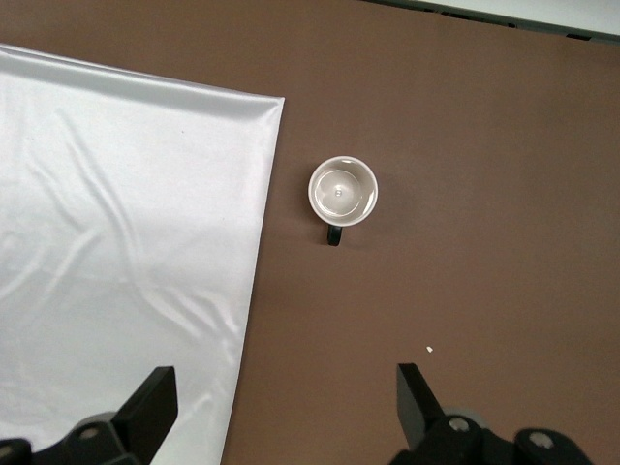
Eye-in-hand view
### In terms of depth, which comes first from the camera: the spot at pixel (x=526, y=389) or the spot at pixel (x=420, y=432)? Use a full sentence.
Of the spot at pixel (x=526, y=389) and the spot at pixel (x=420, y=432), the camera is closer to the spot at pixel (x=420, y=432).

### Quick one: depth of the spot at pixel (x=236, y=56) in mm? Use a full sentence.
The camera is separated from the spot at pixel (x=236, y=56) by 578 millimetres.

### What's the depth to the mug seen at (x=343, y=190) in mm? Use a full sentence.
From the viewpoint of this photo, the mug seen at (x=343, y=190) is 592 millimetres away.

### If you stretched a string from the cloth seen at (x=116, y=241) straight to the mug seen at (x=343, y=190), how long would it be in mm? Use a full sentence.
The 3D distance between the cloth seen at (x=116, y=241) and the mug seen at (x=343, y=190) comes to 371 millimetres.

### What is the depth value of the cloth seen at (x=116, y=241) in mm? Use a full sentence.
The estimated depth of the cloth seen at (x=116, y=241) from the camera is 596 millimetres.

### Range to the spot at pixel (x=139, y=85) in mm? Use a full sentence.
In camera coordinates, the spot at pixel (x=139, y=85) has a depth of 578 millimetres.

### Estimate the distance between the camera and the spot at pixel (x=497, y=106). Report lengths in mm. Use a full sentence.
Along the camera's viewing axis, the spot at pixel (x=497, y=106) is 584 millimetres out.

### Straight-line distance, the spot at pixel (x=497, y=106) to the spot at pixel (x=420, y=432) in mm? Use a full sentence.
distance from the spot at pixel (x=497, y=106) to the spot at pixel (x=420, y=432) is roughly 596 millimetres

